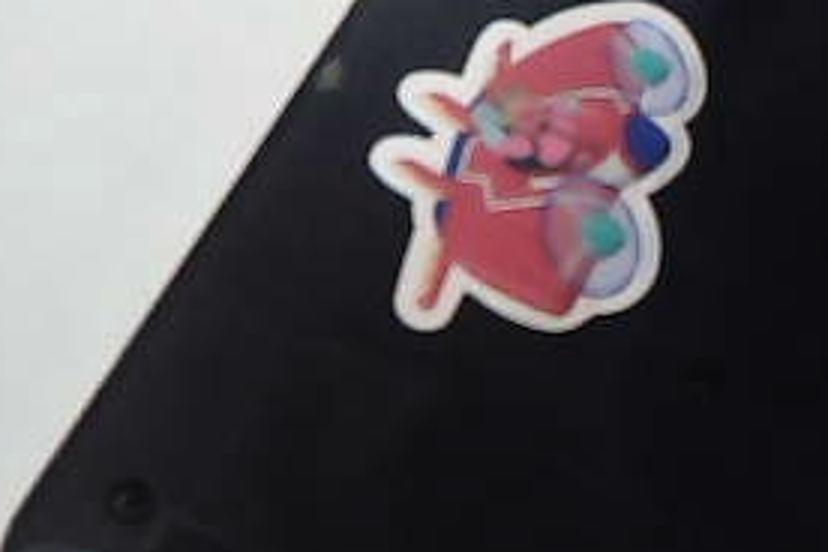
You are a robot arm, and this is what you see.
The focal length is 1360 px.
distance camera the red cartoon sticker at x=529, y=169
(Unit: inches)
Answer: ~5.7 in
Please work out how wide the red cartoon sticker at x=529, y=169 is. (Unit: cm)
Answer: ~3.3 cm
